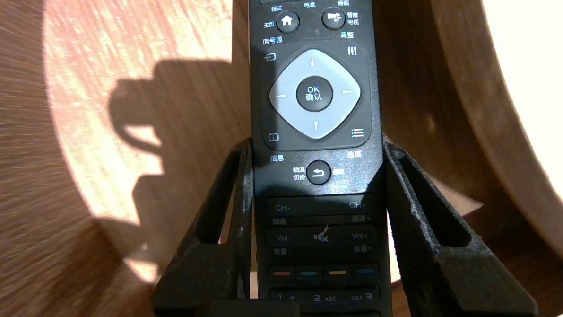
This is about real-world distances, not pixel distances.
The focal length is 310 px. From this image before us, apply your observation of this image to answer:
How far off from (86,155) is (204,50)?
0.08 meters

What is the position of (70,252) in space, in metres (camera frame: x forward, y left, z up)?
(0.141, 0.098, -0.043)

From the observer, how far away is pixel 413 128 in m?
0.18

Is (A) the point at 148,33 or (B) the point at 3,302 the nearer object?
(B) the point at 3,302

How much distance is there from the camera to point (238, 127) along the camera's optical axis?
0.17m

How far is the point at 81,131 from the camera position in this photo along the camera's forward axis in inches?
6.29

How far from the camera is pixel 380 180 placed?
0.09m

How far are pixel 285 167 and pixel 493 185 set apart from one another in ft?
0.52

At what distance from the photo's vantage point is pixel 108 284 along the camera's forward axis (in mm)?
151

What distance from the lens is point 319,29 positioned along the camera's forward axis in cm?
9.0

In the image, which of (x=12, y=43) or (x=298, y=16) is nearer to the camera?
(x=298, y=16)

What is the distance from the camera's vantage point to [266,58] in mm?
92

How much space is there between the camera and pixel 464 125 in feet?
0.57

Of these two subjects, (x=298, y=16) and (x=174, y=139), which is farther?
(x=174, y=139)

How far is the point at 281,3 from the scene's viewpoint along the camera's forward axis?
0.09 m

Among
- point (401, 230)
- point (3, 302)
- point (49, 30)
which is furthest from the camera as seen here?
point (49, 30)

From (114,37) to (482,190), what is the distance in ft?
0.74

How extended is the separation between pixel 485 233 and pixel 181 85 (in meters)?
0.20

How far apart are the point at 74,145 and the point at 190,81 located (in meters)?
0.07

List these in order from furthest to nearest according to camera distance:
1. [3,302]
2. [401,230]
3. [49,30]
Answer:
1. [49,30]
2. [3,302]
3. [401,230]

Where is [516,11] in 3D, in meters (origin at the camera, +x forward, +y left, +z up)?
(0.079, -0.062, 0.039)

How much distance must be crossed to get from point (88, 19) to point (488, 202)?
0.810 feet

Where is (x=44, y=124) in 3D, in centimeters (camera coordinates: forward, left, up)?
(15.0, 11.7, 1.7)
